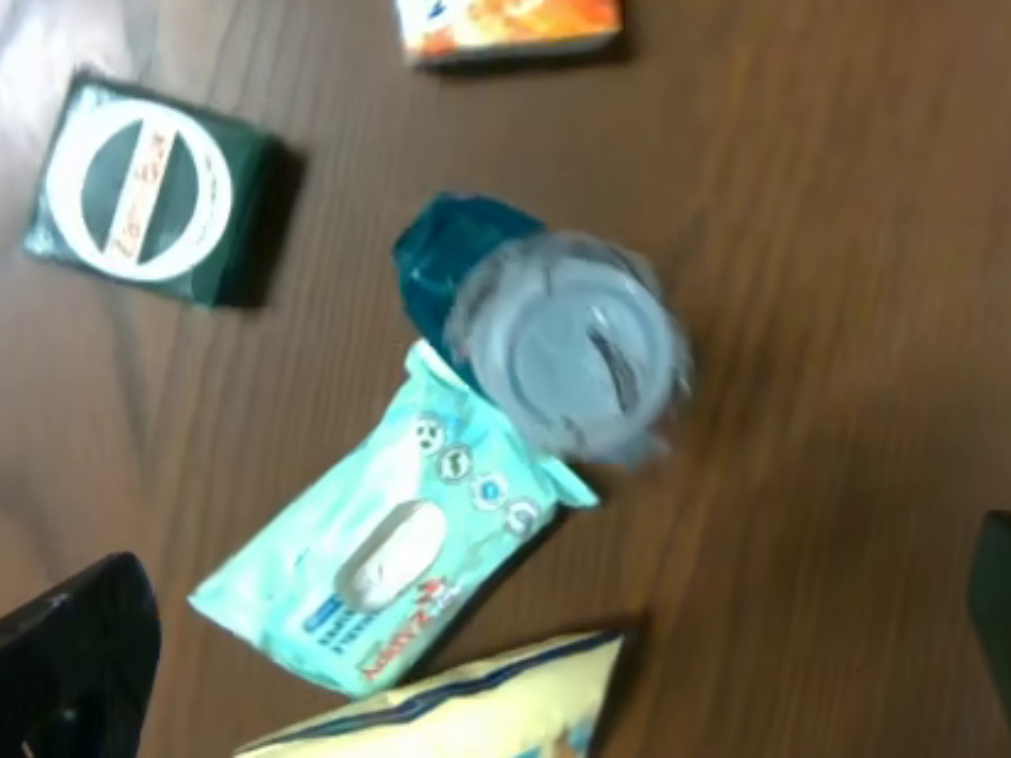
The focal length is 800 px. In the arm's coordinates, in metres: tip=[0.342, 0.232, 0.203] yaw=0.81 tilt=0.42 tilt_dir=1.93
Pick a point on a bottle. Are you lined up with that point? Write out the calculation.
Bottle: at (548, 342)
Spot straight below the gripper: (439, 386)
Offset right in the picture ≈ 0.008 m
Offset up in the picture ≈ 0.029 m
Picture right, in the arm's axes = (cos(yaw), sin(yaw)) = (cos(0.81), sin(0.81)) = (0.689, 0.724)
Picture up, in the arm's axes = (-sin(yaw), cos(yaw)) = (-0.724, 0.689)
Move = offset right × picture right + offset up × picture up = 0.008 × (0.689, 0.724) + 0.029 × (-0.724, 0.689) = (-0.015, 0.026) m
New position = tip + move = (0.342, 0.232) + (-0.015, 0.026) = (0.327, 0.258) m
Distance to move = √((-0.015)² + 0.026²) = 0.030 m
Lined up (within 0.02 m)? 0.030 ≥ 0.02, so no
